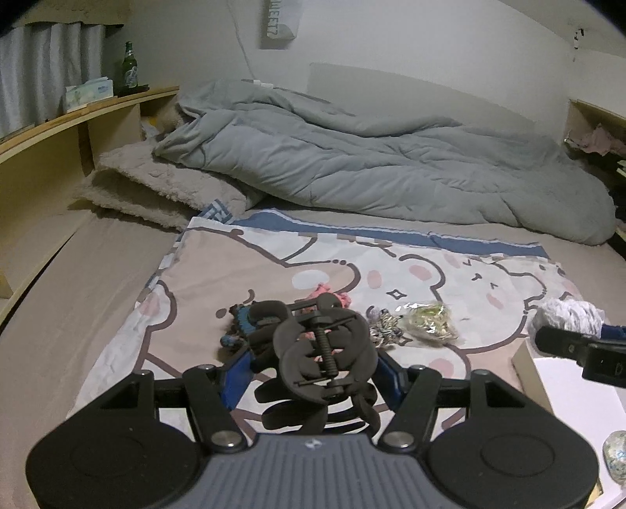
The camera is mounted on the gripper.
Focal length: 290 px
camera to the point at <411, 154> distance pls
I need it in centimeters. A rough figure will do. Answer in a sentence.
In this image, the depth of the point at <411, 154> is roughly 89 centimeters.
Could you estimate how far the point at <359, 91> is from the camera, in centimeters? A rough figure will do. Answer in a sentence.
The estimated depth of the point at <359, 91> from the camera is 99 centimeters.
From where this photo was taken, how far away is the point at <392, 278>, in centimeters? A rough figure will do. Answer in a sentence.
The z-distance from the camera to the point at <392, 278> is 52 centimeters.
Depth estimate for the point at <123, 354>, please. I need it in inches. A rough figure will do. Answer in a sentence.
Relative to the camera, the point at <123, 354> sits at a depth of 13 inches.
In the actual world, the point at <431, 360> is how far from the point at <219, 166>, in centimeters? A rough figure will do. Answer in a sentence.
The direct distance between the point at <431, 360> and the point at <219, 166> works out to 60 centimeters.
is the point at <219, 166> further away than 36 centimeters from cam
Yes.
